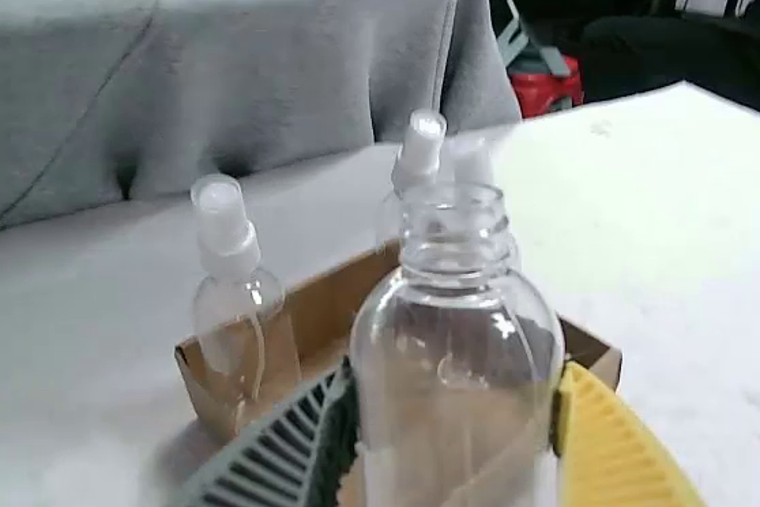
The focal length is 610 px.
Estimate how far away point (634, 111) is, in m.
0.659
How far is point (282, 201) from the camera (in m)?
0.511
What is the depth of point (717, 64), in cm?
132.8
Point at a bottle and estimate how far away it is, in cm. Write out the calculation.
Location: (239, 303)
Endpoints: (192, 310), (284, 291)
Size in pixels = sqrt((284 - 192)^2 + (310 - 291)^2) = 94 px
Real size ≈ 3.9 cm
Depth = focal length * real size / size in pixels = 610 * 3.9 / 94 = 25.3 cm
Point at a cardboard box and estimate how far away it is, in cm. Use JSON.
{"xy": [318, 316], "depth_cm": 34.4}
